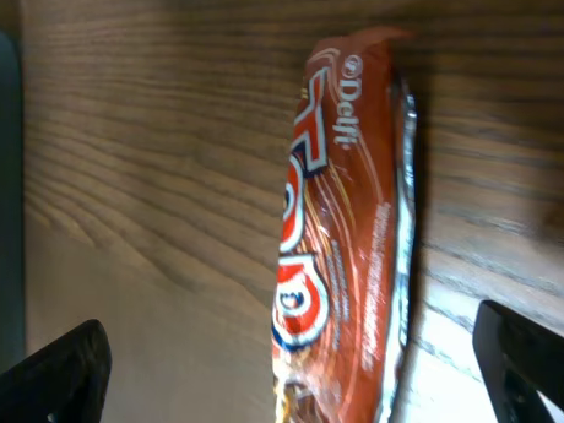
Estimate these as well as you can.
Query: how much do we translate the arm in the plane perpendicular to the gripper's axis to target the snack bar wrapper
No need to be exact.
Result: 0.02 metres right / 0.01 metres up.
